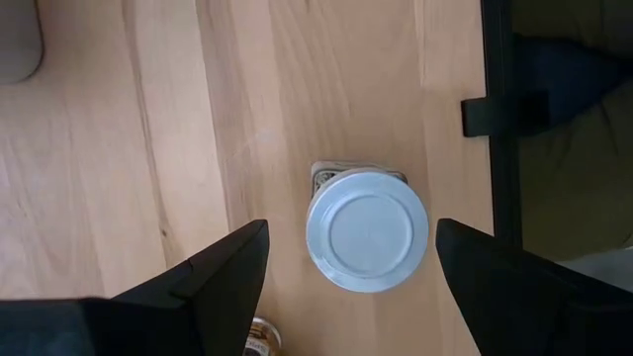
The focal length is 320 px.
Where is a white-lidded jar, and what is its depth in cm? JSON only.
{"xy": [368, 229], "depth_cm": 11.5}
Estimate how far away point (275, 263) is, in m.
0.222
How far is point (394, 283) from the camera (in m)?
0.115
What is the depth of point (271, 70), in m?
0.208
